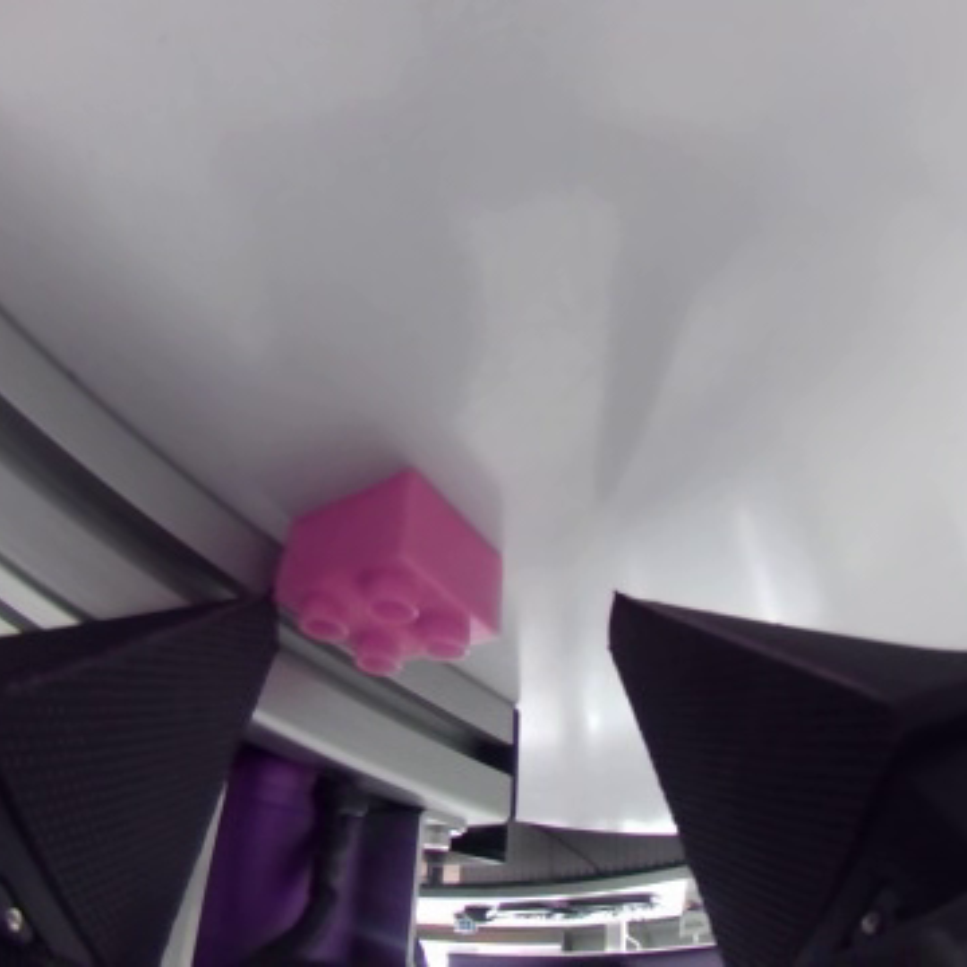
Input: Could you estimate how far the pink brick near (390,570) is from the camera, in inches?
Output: The pink brick near (390,570) sits about 3.9 inches away.
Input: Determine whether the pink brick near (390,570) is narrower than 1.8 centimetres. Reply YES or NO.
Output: NO
